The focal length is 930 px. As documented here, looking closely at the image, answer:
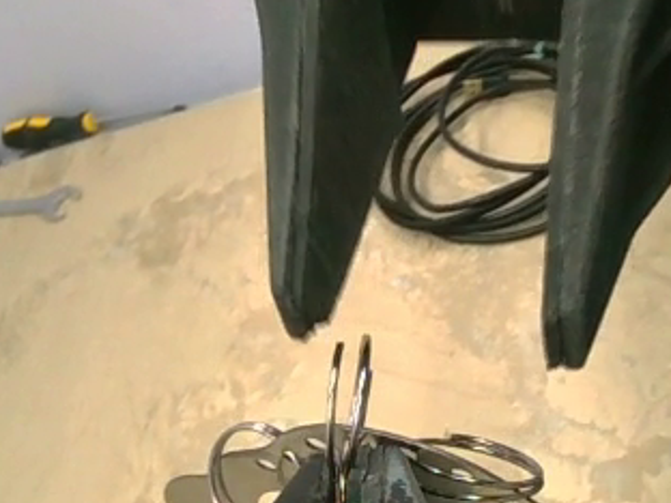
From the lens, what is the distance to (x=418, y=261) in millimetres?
586

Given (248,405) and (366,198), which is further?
(248,405)

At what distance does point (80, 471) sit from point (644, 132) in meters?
0.530

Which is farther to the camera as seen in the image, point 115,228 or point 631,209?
point 115,228

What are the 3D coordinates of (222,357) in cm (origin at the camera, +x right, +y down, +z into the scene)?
(-7.2, 7.0, 60.6)

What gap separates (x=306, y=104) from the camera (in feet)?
0.432

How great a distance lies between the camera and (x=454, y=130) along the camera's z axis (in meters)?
0.655

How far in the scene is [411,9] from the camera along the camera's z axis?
175 mm

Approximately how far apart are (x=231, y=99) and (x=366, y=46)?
2.192ft

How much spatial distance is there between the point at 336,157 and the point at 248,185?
58.0cm

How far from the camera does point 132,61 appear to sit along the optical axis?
858mm

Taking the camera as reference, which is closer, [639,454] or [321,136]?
[321,136]

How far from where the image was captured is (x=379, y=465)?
0.133 metres

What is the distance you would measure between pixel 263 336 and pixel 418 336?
111 mm

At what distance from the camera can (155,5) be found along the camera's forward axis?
812 mm

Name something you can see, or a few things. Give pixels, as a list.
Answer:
- keyring [351, 400]

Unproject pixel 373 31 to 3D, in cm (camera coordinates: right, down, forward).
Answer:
(0.6, -3.6, 15.3)

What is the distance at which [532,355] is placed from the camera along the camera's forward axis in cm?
50.4
